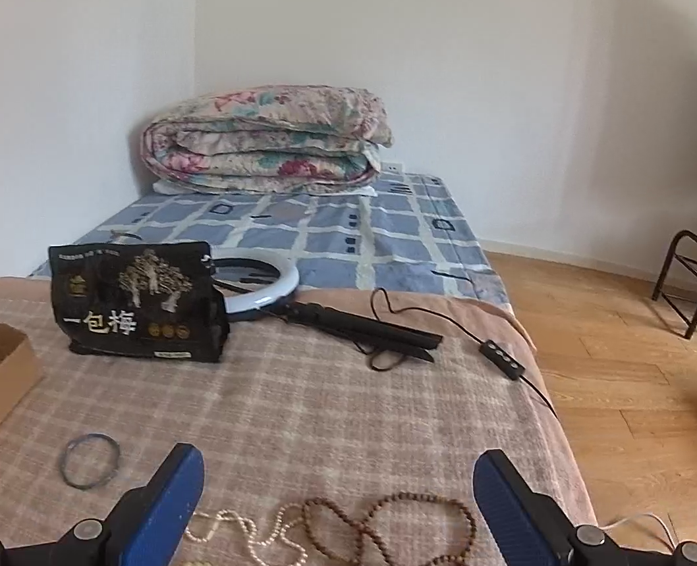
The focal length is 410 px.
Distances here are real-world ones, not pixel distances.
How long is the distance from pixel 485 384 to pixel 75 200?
1.02m

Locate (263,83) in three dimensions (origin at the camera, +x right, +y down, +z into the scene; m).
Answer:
(-0.325, -0.806, 1.461)

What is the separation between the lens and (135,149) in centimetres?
112.6

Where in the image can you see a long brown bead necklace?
[404,559]

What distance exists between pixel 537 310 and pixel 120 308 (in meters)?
1.28

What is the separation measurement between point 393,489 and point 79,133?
1073 mm

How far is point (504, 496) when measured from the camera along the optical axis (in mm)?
84

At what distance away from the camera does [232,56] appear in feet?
4.61

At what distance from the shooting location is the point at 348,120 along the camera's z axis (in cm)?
104.8

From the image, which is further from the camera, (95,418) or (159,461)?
(95,418)

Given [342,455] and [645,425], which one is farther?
[645,425]

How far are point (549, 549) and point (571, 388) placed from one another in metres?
1.08

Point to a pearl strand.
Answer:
(268, 545)

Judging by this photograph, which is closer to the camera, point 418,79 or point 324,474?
point 324,474

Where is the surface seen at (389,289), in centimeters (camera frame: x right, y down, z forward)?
(6.9, 1.0, 68.5)

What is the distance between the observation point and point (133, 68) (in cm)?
101.4

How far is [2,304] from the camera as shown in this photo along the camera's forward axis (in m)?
0.55

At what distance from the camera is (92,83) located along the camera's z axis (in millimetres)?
841

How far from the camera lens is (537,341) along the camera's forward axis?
1136mm
